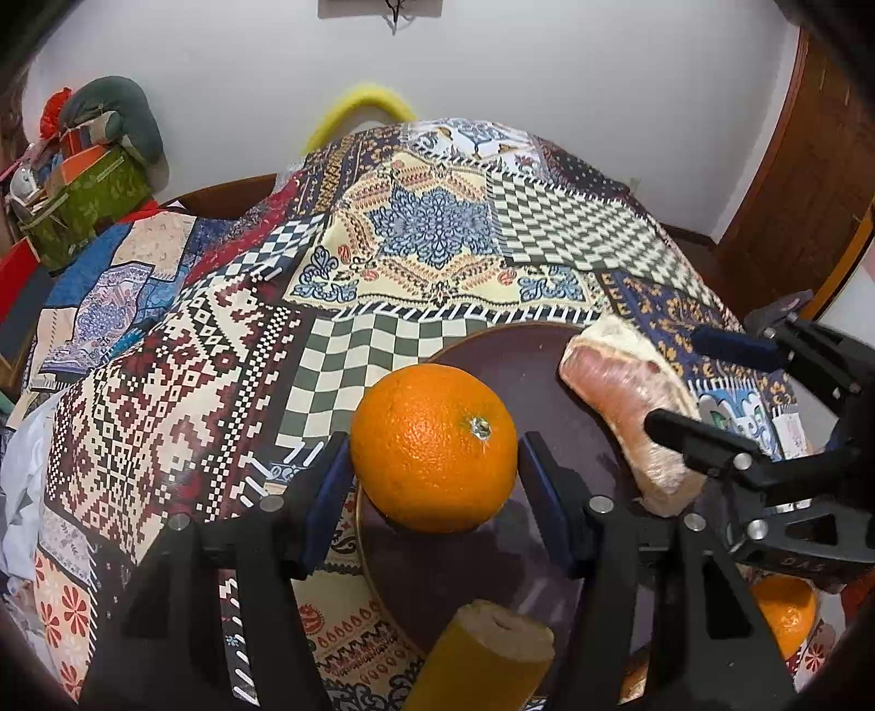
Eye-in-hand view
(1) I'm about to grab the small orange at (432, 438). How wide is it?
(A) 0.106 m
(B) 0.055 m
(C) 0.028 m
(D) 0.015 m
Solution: (B)
